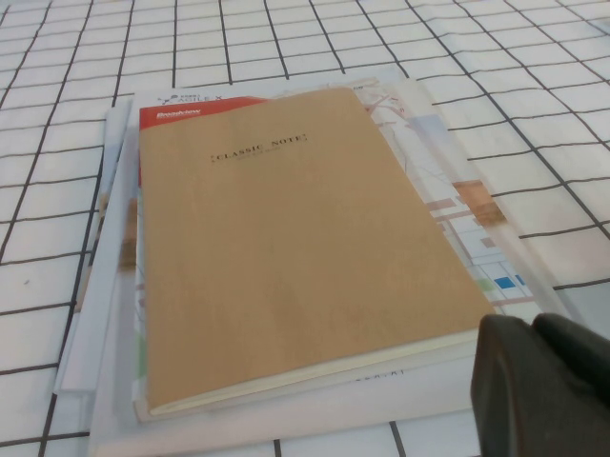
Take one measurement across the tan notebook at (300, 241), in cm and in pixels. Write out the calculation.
Real size: about 13.8 cm
Endpoints: (147, 274), (429, 214)
Size in the image = sqrt((429 - 147)^2 + (274 - 214)^2) = 288 px
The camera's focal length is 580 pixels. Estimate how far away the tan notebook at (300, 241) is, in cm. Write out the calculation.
Distance from the camera = focal length * real size / size in the image = 580 * 13.8 / 288 = 27.8 cm
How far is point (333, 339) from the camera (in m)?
0.230
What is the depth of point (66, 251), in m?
0.334
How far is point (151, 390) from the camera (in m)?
0.223
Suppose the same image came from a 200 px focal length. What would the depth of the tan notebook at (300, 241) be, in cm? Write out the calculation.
Distance from the camera = focal length * real size / size in the image = 200 * 13.8 / 288 = 9.6 cm
